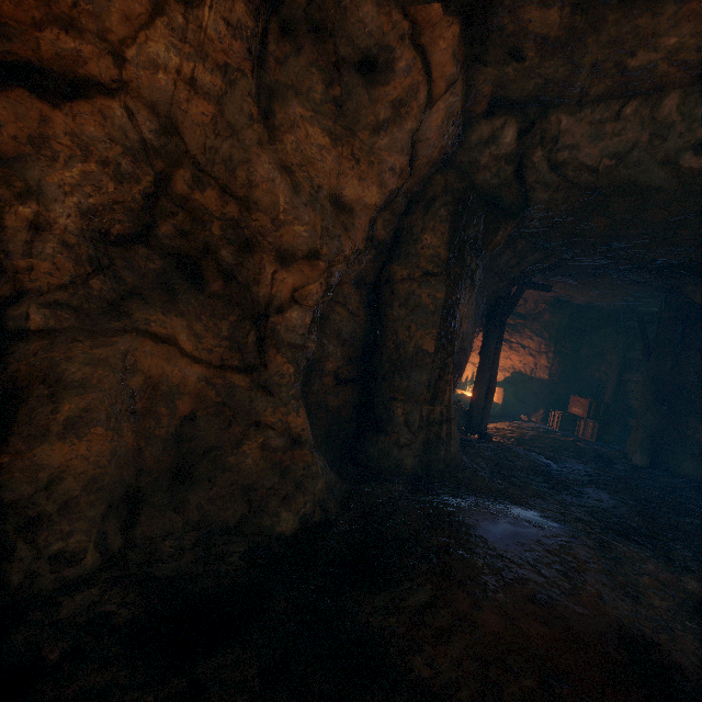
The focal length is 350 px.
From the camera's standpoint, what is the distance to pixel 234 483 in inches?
124

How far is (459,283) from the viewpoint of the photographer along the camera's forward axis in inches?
220

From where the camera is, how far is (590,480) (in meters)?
6.53

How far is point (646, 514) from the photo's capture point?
213 inches

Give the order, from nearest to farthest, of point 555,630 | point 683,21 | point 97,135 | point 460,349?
point 555,630 → point 97,135 → point 683,21 → point 460,349

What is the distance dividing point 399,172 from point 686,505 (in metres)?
7.44

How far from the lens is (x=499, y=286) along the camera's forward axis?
8125 mm

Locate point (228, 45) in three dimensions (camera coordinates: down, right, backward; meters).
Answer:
(-2.42, -0.97, -2.78)

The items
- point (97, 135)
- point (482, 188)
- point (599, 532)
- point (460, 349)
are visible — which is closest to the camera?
point (97, 135)

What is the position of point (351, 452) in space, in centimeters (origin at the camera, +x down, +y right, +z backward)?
(157, 1, -543)

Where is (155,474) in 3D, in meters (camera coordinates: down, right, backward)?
(1.08, -1.72, -3.08)

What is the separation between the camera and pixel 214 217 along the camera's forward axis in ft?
11.2

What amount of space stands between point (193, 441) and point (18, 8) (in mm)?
3084

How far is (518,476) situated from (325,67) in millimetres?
6476

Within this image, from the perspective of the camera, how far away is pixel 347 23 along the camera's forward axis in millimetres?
3088

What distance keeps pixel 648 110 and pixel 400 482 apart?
552cm

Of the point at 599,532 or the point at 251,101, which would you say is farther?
the point at 599,532

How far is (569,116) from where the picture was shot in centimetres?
440

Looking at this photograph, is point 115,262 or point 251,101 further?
point 115,262

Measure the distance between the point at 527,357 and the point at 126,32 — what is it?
13.9 m

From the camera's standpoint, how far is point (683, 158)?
421 cm

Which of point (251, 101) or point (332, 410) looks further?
point (332, 410)

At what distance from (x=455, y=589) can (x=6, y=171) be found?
15.2 ft
